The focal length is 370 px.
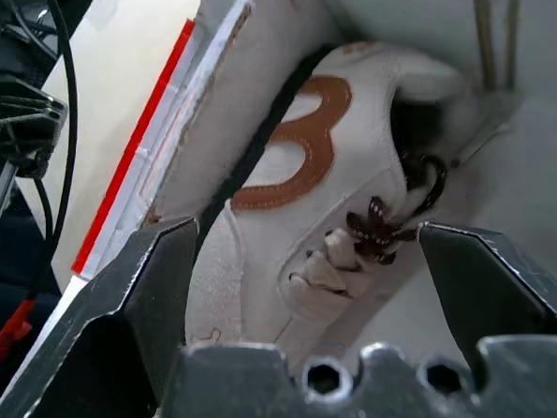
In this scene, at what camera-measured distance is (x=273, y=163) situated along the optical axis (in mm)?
142

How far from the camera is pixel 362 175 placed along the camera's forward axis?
0.128m

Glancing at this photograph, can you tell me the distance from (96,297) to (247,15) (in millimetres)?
118

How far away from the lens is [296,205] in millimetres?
133

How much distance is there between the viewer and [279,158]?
0.141 m

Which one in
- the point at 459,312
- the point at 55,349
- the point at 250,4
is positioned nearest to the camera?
the point at 55,349

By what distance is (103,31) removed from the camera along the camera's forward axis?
0.398 m

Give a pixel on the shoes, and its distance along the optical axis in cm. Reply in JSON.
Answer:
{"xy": [304, 165], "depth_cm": 13.5}

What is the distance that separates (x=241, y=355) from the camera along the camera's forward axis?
5.2 centimetres

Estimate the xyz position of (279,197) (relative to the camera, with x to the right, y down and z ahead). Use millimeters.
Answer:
(0, -4, 135)

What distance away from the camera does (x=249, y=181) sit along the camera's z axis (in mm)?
142

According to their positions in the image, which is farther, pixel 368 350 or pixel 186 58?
pixel 186 58

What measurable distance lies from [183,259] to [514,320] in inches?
2.81

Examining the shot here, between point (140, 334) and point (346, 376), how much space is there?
0.114 feet

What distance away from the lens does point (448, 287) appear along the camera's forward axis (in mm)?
90

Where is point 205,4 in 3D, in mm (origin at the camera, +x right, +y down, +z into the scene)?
(-36, -101, 182)

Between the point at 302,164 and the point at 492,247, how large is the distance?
0.075m

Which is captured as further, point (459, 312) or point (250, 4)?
point (250, 4)
